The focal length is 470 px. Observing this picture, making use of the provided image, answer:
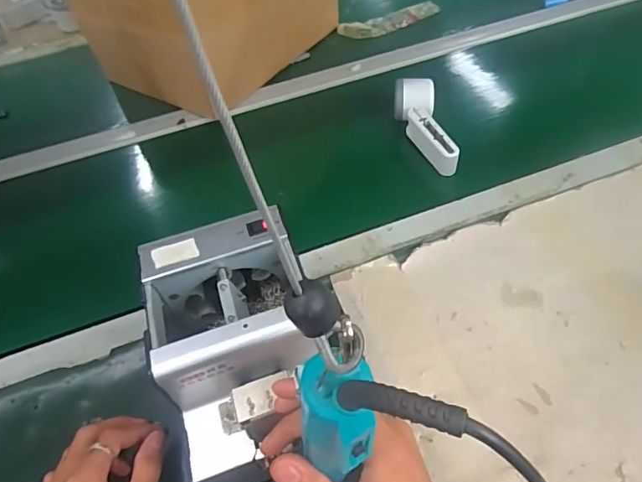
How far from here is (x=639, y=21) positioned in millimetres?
1342

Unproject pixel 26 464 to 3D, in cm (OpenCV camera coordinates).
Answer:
(-26.6, 20.1, 44.1)

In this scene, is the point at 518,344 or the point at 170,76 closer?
the point at 518,344

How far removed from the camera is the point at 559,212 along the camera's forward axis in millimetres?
557

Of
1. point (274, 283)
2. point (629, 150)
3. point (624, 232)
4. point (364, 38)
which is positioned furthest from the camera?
point (364, 38)

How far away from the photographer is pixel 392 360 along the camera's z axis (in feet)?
1.542

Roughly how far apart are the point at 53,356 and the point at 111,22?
1.580ft

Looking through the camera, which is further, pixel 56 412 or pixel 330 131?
pixel 330 131

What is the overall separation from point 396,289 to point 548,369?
167 mm

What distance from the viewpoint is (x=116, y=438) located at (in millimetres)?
412

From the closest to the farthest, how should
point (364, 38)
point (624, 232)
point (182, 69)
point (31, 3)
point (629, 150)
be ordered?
point (624, 232), point (629, 150), point (182, 69), point (364, 38), point (31, 3)

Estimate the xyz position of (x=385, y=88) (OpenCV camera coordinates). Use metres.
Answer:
(0.102, -0.239, 0.723)

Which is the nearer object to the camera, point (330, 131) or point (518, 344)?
point (518, 344)

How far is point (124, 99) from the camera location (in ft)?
2.727

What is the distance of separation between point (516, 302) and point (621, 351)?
0.105m

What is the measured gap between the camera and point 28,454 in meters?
0.447

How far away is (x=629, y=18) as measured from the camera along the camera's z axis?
1.353 metres

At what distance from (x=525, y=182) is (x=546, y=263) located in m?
0.125

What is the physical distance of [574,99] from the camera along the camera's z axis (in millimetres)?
1564

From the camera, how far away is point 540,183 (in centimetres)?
58.8

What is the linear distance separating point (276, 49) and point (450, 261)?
1.501ft

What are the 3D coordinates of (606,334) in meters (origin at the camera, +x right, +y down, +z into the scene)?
(0.288, 0.094, 0.468)

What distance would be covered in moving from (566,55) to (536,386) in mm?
1455
